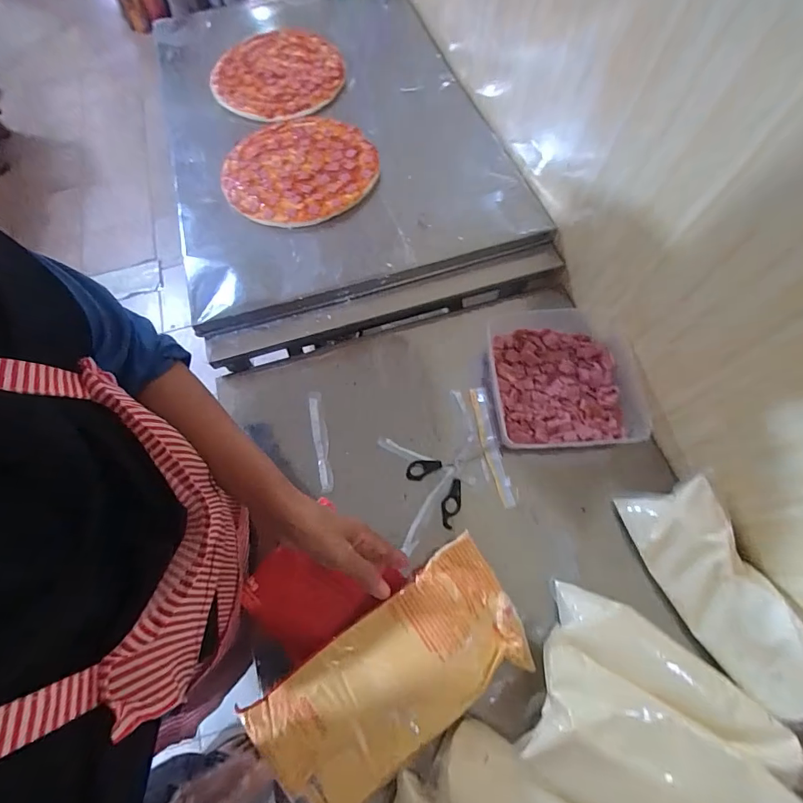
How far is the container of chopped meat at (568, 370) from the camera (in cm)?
62.7
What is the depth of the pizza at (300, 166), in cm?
79.3
